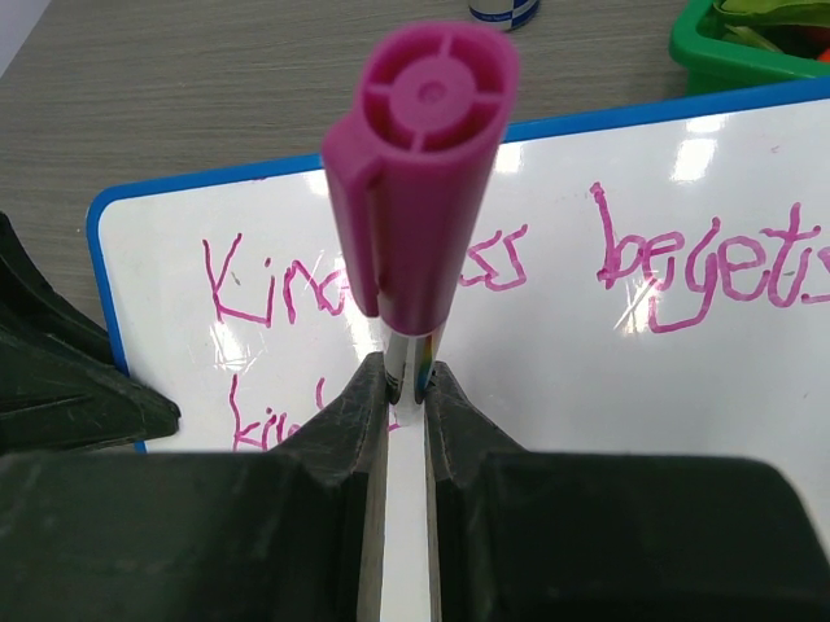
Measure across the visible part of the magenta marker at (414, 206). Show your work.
True size ≈ 1.6 cm
Opposite edges: (329, 181), (474, 225)
Size in the image = √((474 - 329)² + (225 - 181)²) = 152 px
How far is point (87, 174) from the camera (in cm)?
45.0
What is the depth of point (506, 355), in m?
0.178
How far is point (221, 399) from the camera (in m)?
0.217
